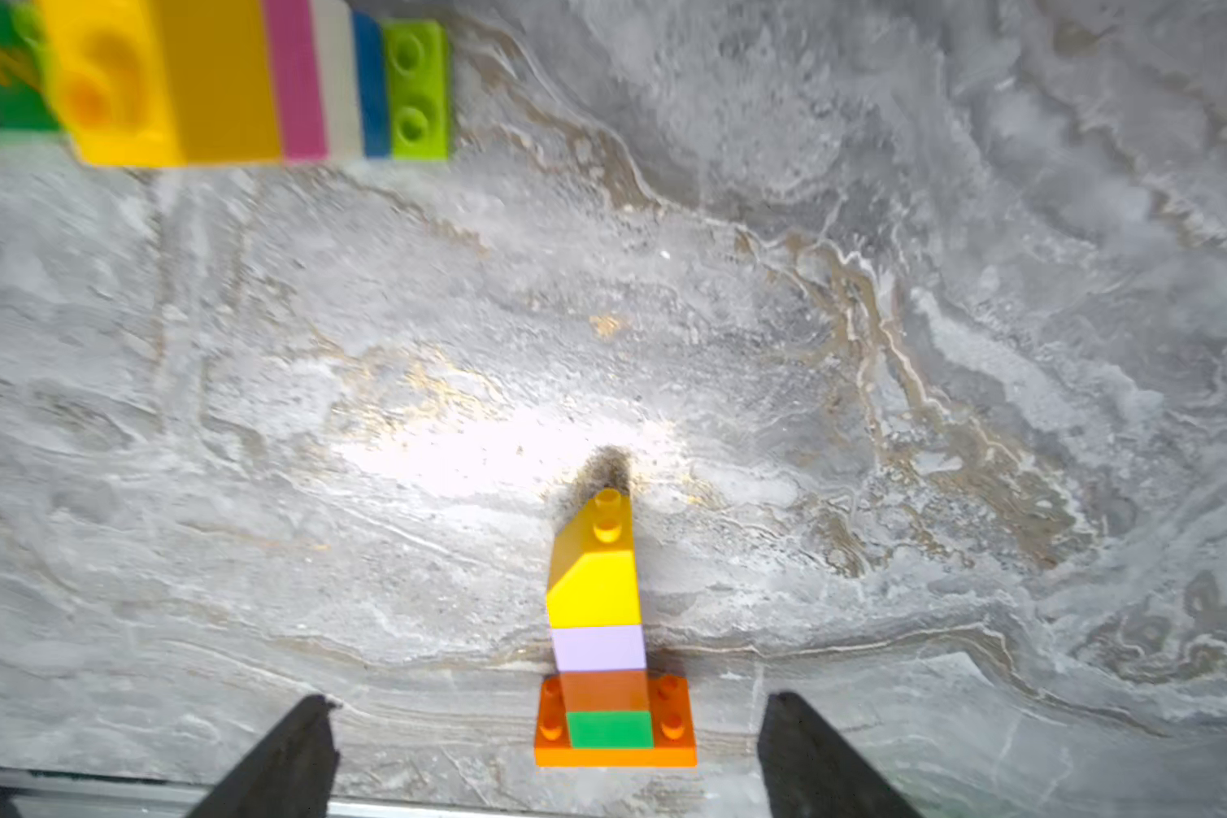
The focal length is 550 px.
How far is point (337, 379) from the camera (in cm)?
19.9
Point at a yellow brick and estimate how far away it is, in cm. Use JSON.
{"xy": [152, 15], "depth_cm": 7.4}
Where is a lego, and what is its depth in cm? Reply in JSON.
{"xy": [591, 587], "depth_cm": 18.4}
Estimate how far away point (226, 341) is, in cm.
19.7
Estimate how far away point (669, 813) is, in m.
0.272
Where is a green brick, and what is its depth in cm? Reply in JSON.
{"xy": [602, 729], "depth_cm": 20.9}
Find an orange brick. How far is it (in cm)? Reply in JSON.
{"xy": [672, 754], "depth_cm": 21.1}
